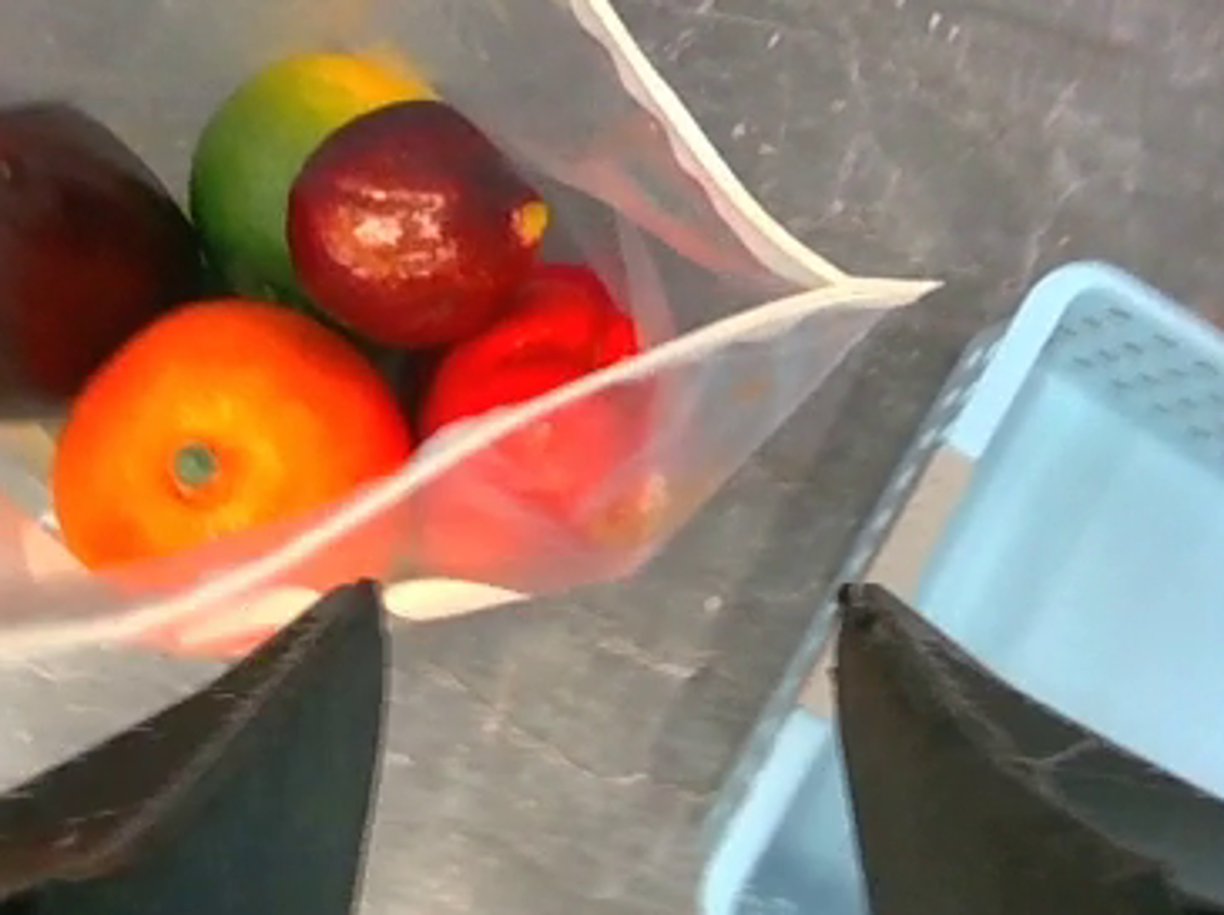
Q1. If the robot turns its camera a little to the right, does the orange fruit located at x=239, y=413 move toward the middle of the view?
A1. no

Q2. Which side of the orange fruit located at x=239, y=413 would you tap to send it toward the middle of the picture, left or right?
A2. left

